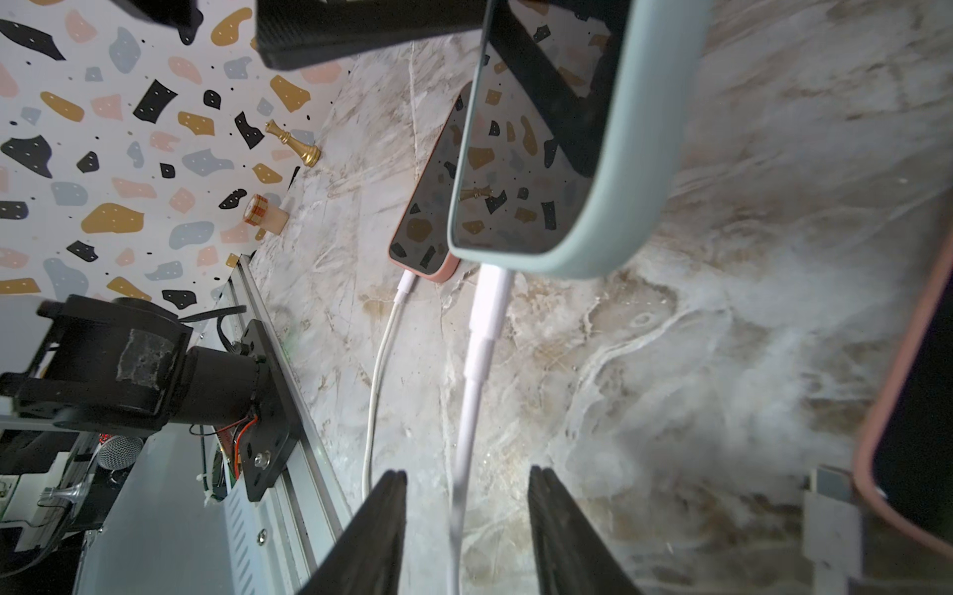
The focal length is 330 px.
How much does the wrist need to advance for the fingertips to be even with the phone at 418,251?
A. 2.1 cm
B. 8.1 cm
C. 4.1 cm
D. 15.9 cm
D.
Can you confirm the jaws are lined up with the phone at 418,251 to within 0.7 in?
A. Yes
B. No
B.
